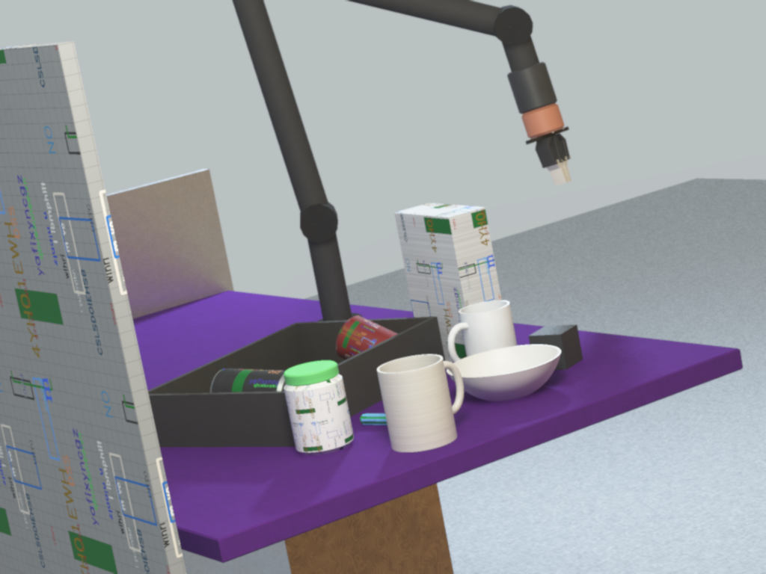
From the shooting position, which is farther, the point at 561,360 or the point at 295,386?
the point at 561,360

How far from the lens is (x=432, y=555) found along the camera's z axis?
180.49 inches

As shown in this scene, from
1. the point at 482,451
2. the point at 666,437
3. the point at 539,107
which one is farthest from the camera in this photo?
the point at 666,437

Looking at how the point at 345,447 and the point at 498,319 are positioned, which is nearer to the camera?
the point at 345,447

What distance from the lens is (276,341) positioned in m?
3.29

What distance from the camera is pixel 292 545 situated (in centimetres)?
439.2

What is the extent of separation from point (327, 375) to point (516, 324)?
634 millimetres

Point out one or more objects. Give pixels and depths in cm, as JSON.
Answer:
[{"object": "box", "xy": [447, 263], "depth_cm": 314.8}, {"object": "mug", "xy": [420, 402], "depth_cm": 275.1}]

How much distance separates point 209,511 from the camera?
2.67m

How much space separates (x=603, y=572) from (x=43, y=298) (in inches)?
88.30

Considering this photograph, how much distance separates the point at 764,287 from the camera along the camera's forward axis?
697.8 centimetres

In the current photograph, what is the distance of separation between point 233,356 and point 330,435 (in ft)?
1.36

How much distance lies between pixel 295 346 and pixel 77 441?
741 millimetres

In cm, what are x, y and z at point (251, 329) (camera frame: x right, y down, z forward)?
(-22.5, 7.2, 374.3)

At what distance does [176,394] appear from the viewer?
117.95 inches

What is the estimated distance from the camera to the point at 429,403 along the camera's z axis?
2.75 meters

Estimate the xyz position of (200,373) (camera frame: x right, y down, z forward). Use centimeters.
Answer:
(-26.2, 12.4, 313.8)

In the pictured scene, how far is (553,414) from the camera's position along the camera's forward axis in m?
2.82
